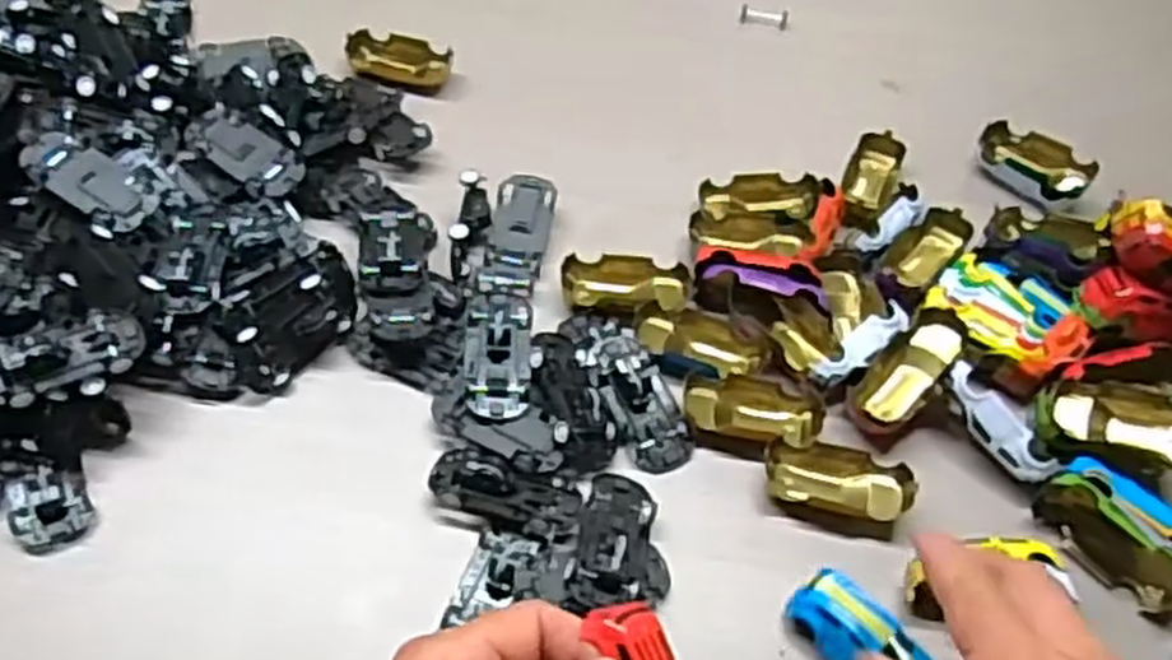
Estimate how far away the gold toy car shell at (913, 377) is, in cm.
47.4
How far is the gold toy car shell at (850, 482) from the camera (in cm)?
44.5
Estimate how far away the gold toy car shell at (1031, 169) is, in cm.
57.9
